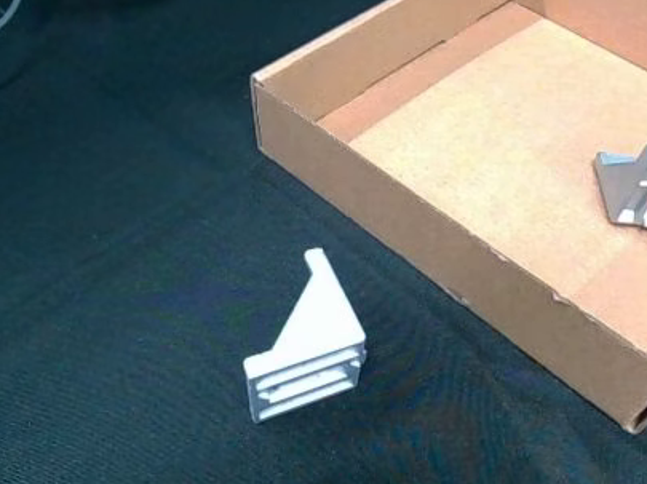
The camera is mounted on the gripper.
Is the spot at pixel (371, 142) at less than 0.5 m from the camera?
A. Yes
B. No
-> A. Yes
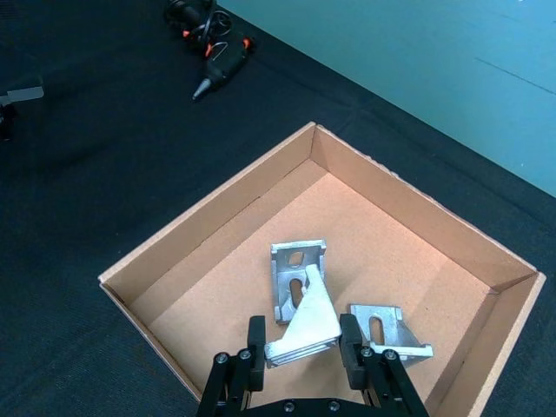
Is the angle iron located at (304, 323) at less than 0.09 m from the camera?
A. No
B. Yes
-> A. No
